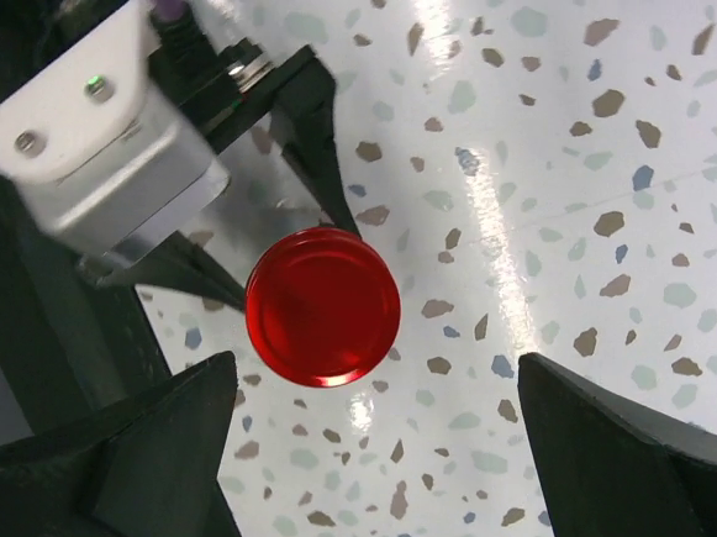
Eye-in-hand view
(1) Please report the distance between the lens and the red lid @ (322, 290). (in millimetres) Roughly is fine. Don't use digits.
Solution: One hundred ninety millimetres.
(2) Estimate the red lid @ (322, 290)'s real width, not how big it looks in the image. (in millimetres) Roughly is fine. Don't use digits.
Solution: Sixty millimetres.
